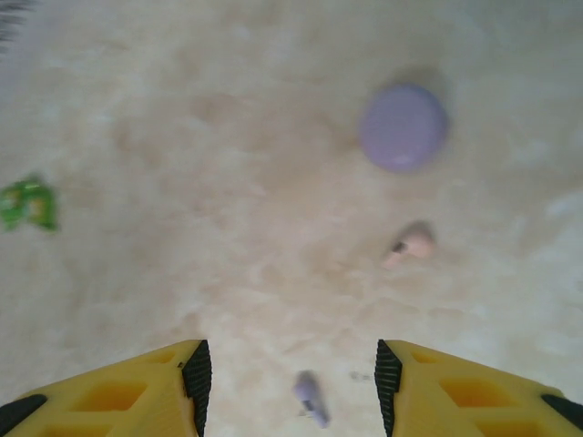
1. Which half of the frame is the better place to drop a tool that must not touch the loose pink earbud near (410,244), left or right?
Left.
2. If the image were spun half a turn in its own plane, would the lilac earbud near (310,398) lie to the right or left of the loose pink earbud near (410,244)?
Right.
